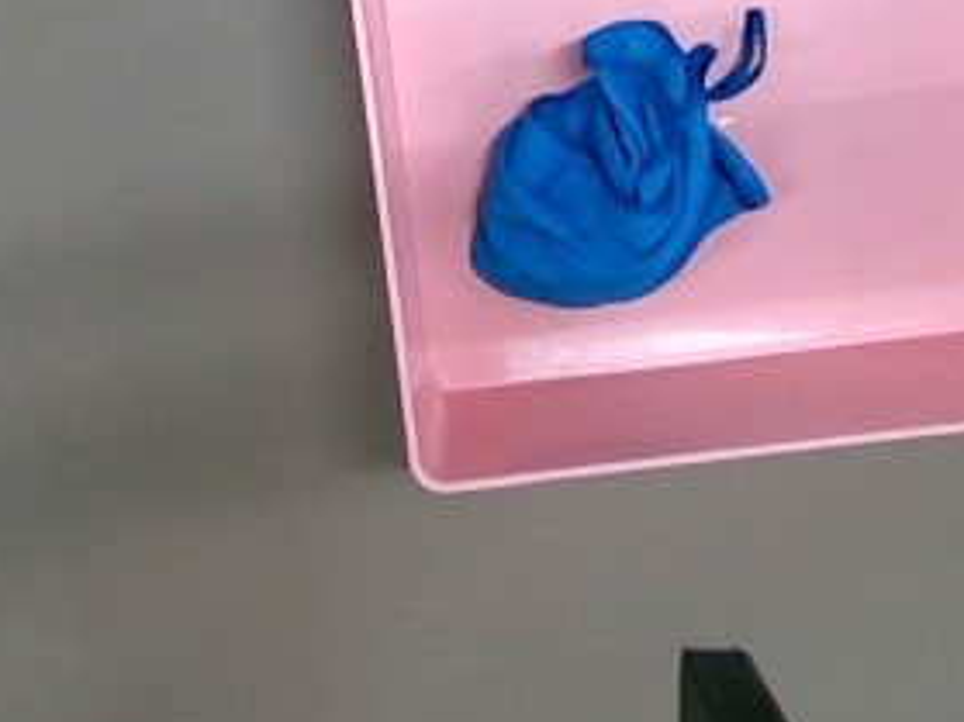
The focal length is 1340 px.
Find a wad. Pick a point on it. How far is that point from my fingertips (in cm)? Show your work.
Where the fingertips would meet: at (286, 678), depth ~ 16.4 cm
Wad: at (609, 174), depth ~ 58.0 cm
Ahead = object depth - fingertip depth = 58.0 - 16.4 = 41.6 cm
Right of the fingertips ~ 11.3 cm
Down from the fingertips ~ -6.7 cm
Total distance = sqrt(ahead**2 + right**2 + down**2) = sqrt(41.6**2 + 11.3**2 + (-6.7)**2) = 43.6 cm
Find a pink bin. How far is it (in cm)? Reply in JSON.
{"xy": [388, 219], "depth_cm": 54.3}
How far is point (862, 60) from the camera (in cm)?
60.5
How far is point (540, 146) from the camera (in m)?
0.590
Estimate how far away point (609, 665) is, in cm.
65.6
